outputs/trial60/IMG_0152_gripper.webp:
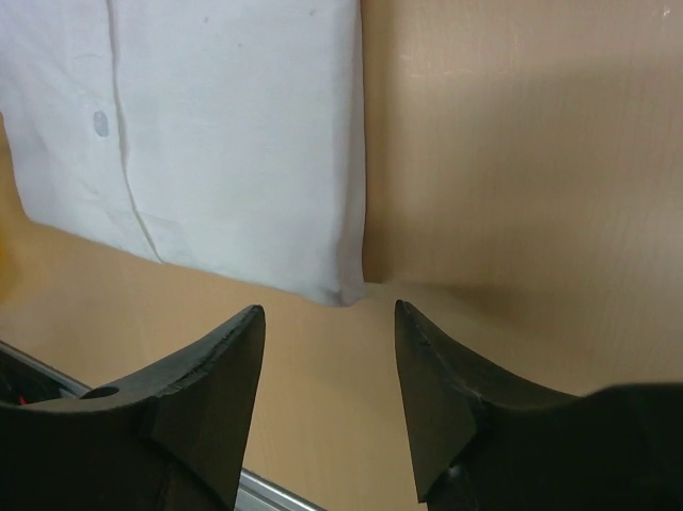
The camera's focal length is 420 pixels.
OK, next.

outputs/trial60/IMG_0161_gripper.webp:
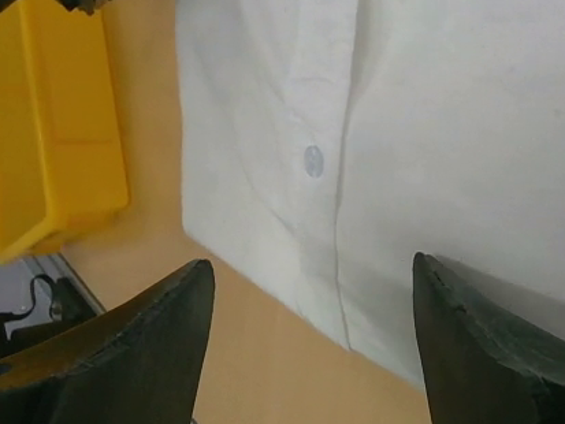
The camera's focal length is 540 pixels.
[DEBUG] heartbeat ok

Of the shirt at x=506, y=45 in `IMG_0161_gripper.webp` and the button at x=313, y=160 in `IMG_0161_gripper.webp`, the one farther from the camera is the button.
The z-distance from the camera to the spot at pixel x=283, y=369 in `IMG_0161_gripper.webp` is 0.28 m.
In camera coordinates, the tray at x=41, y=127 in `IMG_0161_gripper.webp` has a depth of 0.39 m.
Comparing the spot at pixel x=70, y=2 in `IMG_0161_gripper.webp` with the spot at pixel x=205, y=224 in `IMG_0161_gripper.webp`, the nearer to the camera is the spot at pixel x=70, y=2 in `IMG_0161_gripper.webp`.
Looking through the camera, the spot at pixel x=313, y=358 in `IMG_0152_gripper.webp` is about 0.21 m away.
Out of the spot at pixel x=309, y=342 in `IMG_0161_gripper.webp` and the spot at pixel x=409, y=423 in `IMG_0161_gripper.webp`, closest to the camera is the spot at pixel x=409, y=423 in `IMG_0161_gripper.webp`.
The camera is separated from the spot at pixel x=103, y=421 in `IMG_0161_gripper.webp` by 0.08 m.
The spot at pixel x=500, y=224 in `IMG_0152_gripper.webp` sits 0.14 m from the camera.
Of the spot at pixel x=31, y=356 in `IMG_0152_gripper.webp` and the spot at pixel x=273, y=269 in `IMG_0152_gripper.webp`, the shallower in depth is the spot at pixel x=273, y=269 in `IMG_0152_gripper.webp`.
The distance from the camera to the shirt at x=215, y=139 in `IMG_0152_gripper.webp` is 0.17 m.
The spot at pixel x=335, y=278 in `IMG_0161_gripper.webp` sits 0.22 m from the camera.
